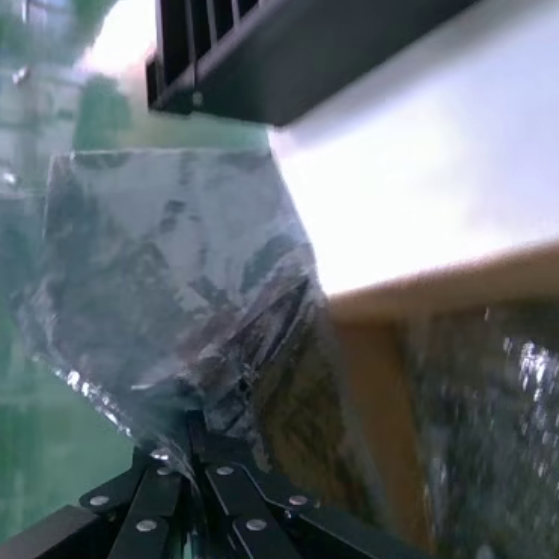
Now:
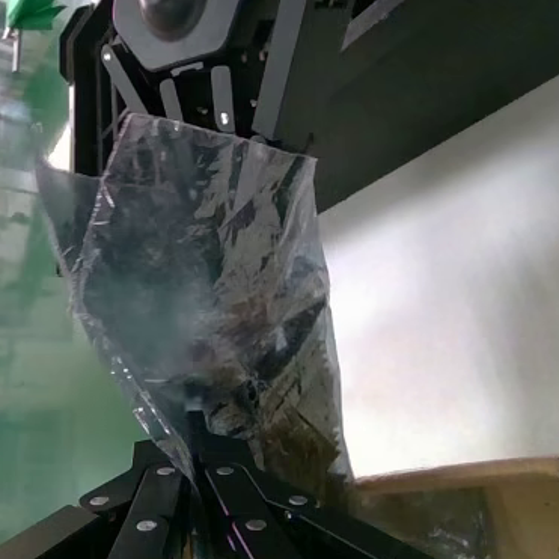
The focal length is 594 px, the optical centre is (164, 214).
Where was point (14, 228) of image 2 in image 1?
[60, 124]
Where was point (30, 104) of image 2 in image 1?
out of view
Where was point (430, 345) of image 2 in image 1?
out of view
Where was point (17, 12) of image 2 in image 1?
out of view
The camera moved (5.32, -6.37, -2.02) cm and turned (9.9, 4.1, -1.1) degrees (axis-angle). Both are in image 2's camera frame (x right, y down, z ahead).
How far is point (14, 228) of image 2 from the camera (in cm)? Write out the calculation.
In image 1: (60, 124)
Lens distortion: small
With the camera's turn undone = (60, 124) rotated by (-9.9, -4.1, 1.1) degrees = (18, 224)
Disparity in x = 18 - 14 = 4 px, too small to triangulate
Depth by eye ≈ 436.9 cm
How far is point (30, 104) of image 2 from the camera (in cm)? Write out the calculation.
In image 1: out of view, so can't triangulate
Depth by eye ≈ 445.3 cm
